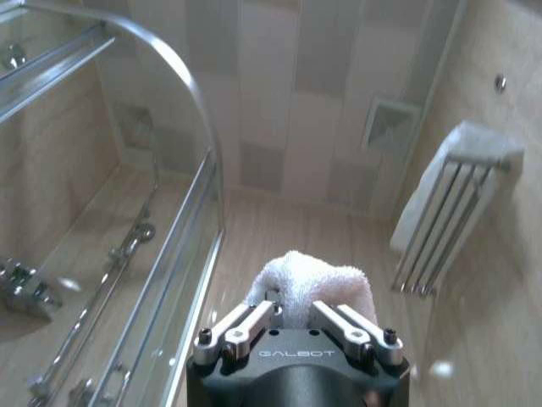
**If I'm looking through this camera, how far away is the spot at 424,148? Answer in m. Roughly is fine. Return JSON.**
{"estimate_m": 1.48}

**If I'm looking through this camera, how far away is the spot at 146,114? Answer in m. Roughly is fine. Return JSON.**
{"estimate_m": 1.45}

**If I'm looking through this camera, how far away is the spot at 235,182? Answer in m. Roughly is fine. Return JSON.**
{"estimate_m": 1.92}

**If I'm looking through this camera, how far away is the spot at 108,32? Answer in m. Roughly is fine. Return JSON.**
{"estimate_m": 1.16}

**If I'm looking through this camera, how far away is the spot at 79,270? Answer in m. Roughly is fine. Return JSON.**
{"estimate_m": 1.42}

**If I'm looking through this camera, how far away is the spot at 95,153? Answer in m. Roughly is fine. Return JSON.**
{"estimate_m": 1.71}

